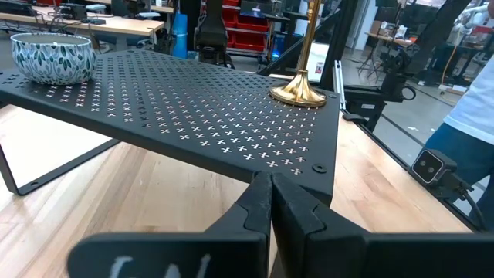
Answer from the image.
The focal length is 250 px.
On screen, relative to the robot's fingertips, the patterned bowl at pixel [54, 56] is higher.
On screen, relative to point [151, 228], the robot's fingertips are higher.
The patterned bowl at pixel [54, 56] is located 21.9 centimetres from the end effector's fingertips.
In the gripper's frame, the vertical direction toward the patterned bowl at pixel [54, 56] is up.
